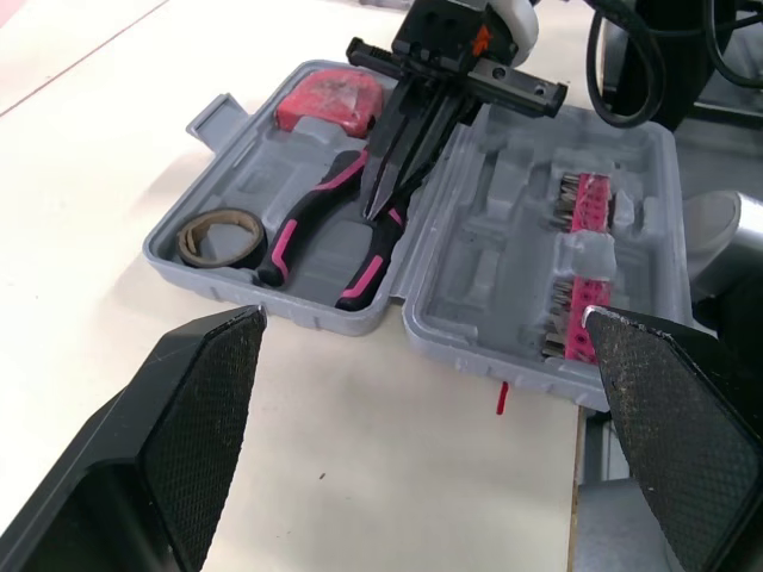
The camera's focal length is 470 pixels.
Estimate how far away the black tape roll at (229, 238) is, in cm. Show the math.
Real size ≈ 4.5 cm
Edges: (178, 238), (266, 238)
Apparent size = 266 - 178 = 88 px
Depth = focal length · real size / apparent size = 470 · 4.5 / 88 = 24.0 cm
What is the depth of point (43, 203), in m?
0.265
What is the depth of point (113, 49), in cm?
38.1
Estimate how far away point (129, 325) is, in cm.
21.4
